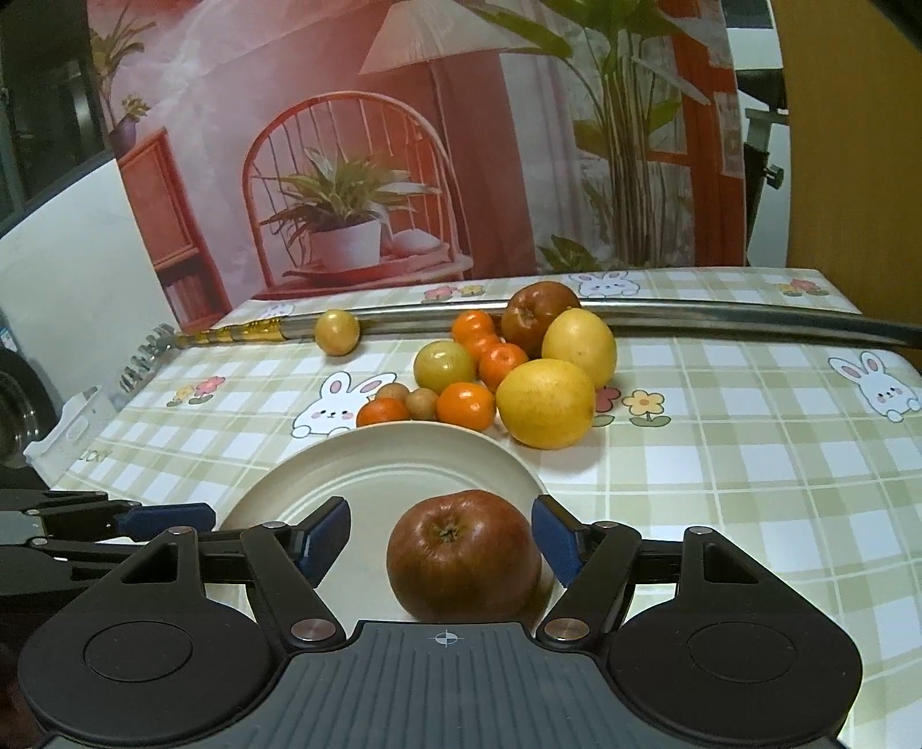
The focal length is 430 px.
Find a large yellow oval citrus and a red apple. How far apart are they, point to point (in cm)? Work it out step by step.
Large yellow oval citrus: at (545, 401), depth ~ 24.8 cm
Red apple: at (536, 305), depth ~ 32.5 cm
Gap across the image ~ 7.6 cm
Depth gap = 32.5 - 24.8 = 7.7 cm
Distance = sqrt(gap across the image**2 + depth gap**2) = sqrt(7.6**2 + 7.7**2) = 10.8 cm
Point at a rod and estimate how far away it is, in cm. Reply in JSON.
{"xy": [735, 321], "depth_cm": 31.4}
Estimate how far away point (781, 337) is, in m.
0.303
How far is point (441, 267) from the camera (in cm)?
75.4
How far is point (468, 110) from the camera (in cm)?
56.8
